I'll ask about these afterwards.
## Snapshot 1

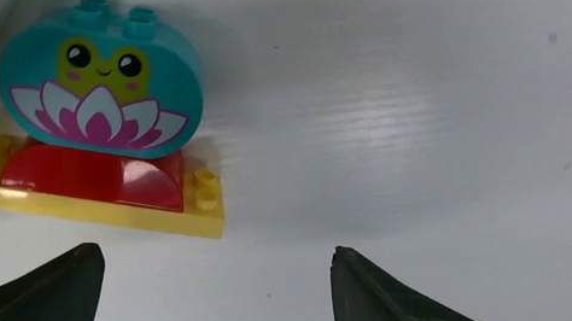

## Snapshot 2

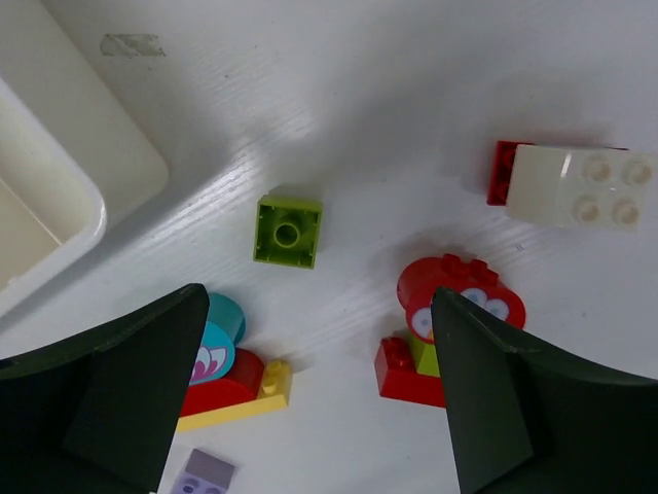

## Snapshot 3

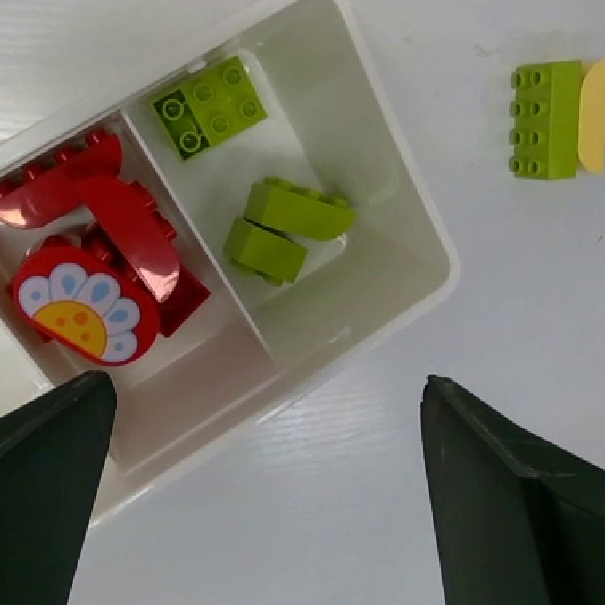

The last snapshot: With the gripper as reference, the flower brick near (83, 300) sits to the left.
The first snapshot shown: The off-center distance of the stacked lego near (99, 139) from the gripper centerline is 36 millimeters left.
